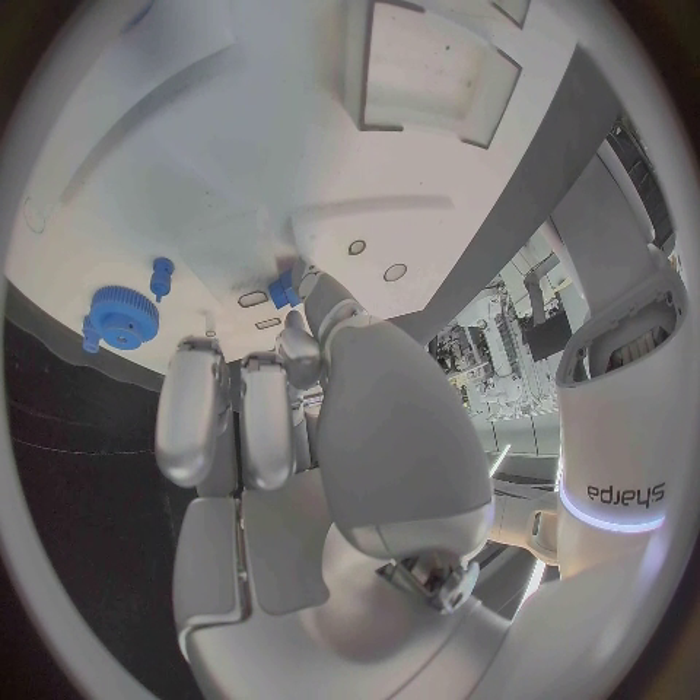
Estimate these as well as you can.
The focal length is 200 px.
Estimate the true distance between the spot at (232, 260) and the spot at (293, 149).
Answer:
6.6 centimeters.
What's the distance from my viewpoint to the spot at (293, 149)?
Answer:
7.3 centimeters.
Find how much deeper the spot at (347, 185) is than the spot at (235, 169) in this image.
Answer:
2.7 centimeters.
